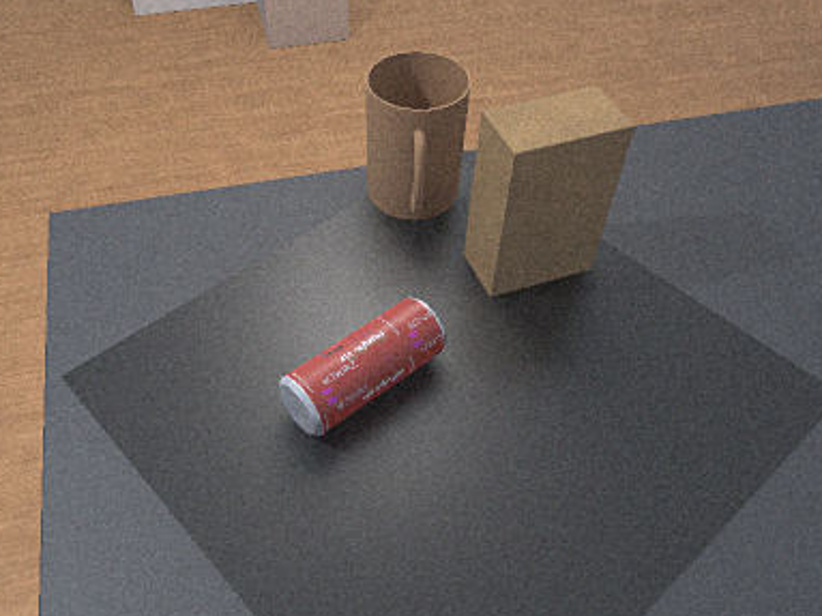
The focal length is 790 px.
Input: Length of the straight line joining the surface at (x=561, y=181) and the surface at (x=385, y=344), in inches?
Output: 7.5 in
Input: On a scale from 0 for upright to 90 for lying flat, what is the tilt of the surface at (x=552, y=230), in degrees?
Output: 0°
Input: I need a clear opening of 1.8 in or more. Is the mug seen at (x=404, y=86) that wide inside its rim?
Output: Yes
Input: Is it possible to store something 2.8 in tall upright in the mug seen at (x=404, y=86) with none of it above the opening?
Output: Yes
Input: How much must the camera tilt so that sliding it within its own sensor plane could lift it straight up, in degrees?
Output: 48°
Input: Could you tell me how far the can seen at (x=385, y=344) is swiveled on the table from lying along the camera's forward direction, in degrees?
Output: 46°
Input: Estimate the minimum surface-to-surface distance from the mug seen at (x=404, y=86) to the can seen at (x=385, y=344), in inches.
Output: 4.2 in
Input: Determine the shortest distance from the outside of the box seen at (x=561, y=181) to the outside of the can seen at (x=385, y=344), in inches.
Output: 3.2 in
